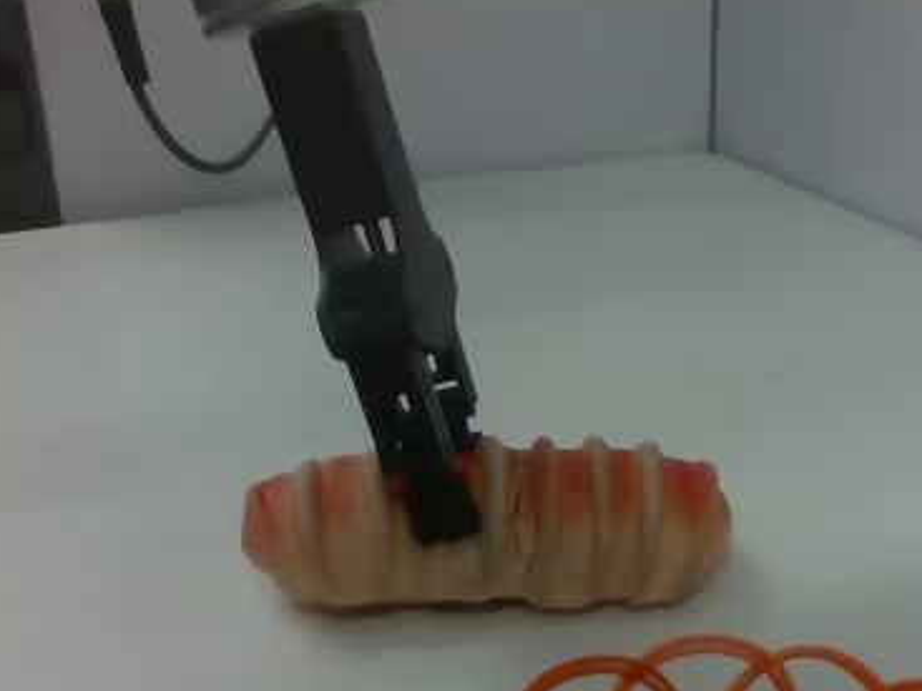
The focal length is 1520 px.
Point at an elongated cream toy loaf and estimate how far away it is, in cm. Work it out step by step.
Position in the image: (596, 526)
Edges: (244, 523), (729, 523)
Apparent span = 729 - 244 = 485 px
Actual span ≈ 14.5 cm
Distance from the camera = focal length * actual span / apparent span = 1520 * 14.5 / 485 = 45.4 cm
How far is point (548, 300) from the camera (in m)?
0.730
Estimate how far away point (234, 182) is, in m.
0.911
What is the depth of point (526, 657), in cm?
43.7
